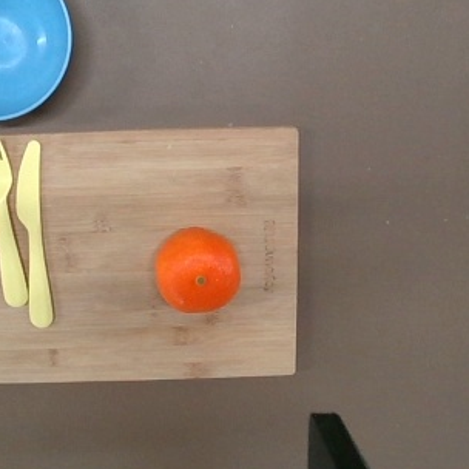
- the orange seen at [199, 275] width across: 7.0 centimetres
